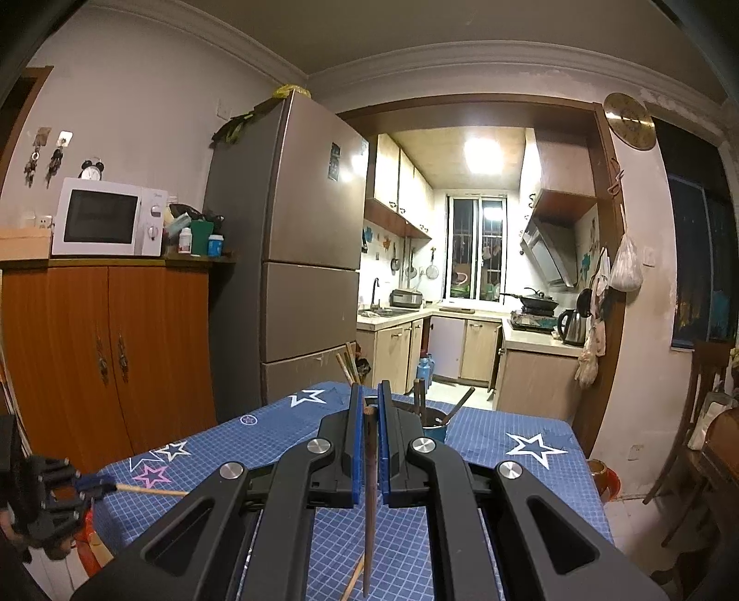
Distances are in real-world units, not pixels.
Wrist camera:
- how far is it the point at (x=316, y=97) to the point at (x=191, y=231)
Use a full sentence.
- Between the point at (x=316, y=97) and the point at (x=191, y=231), the distance is 1.45m.
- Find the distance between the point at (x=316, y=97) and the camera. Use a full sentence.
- The point at (x=316, y=97) sits 1.55m from the camera.
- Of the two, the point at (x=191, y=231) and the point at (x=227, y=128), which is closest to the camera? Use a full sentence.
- In this photo, of the point at (x=191, y=231) and the point at (x=227, y=128), the one closer to the camera is the point at (x=191, y=231).
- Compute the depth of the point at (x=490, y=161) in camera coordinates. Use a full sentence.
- From the lens, the point at (x=490, y=161) is about 2.32m away.
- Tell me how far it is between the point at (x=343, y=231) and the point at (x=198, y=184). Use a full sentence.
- Taking depth into account, the point at (x=343, y=231) and the point at (x=198, y=184) are 0.80m apart.
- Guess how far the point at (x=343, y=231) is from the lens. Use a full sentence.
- In this image, the depth of the point at (x=343, y=231) is roughly 1.22m.
